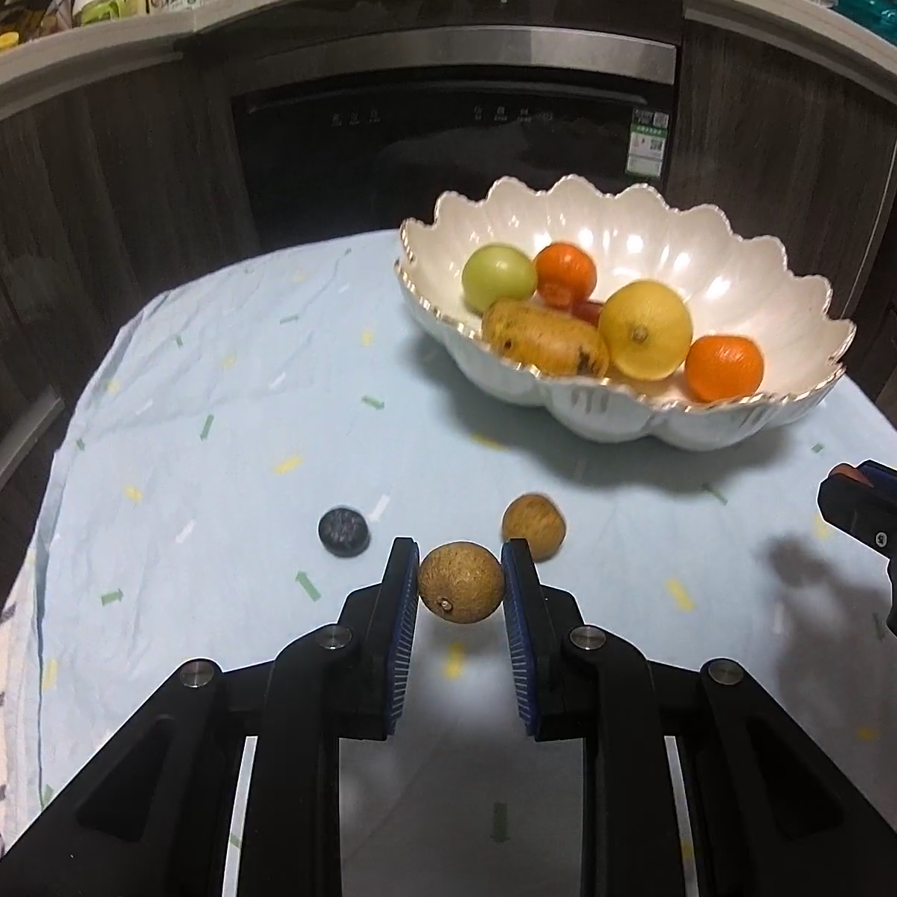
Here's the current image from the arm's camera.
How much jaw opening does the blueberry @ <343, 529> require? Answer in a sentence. A grasp on the blueberry @ <343, 529> requires a jaw opening of about 2.0cm.
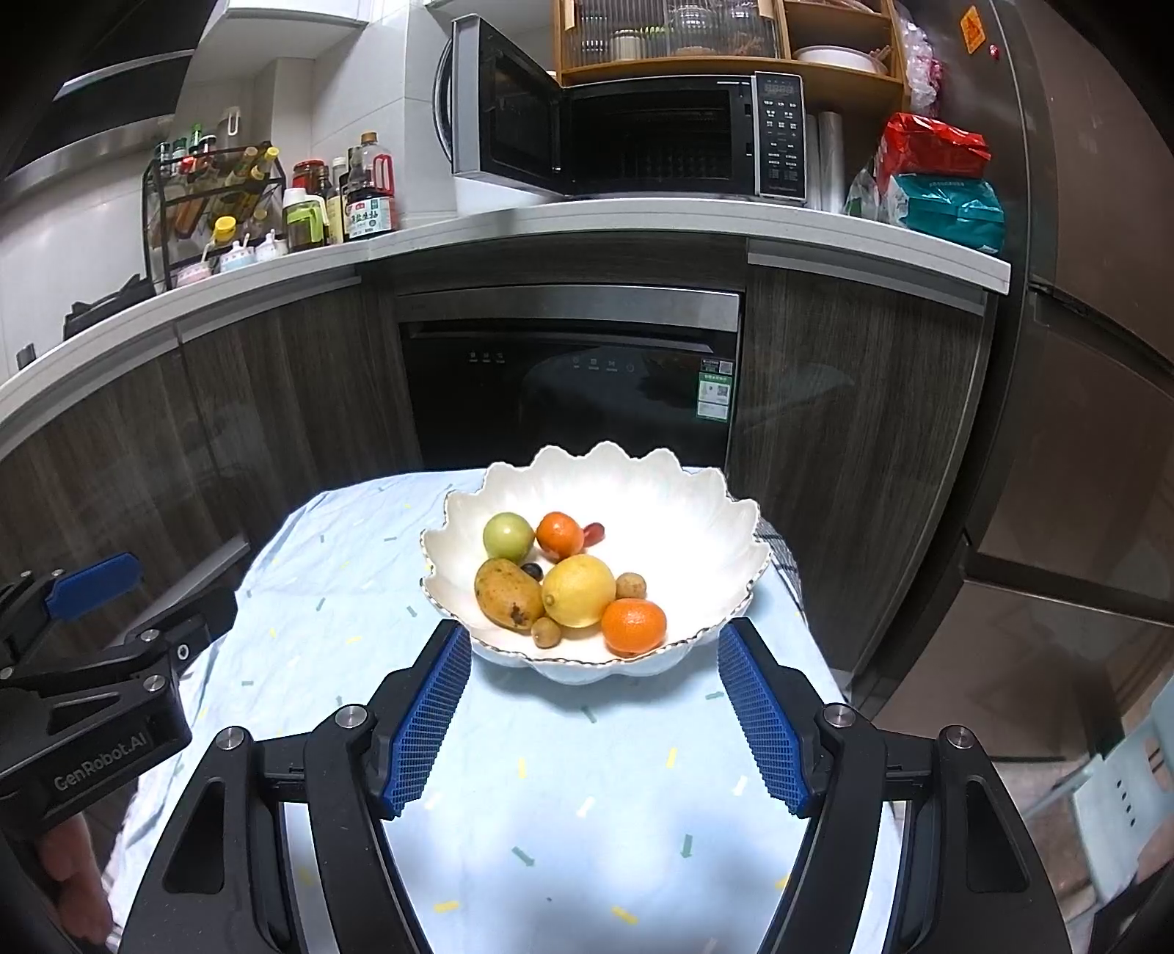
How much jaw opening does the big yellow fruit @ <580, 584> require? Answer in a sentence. A grasp on the big yellow fruit @ <580, 584> requires a jaw opening of about 4.8cm.
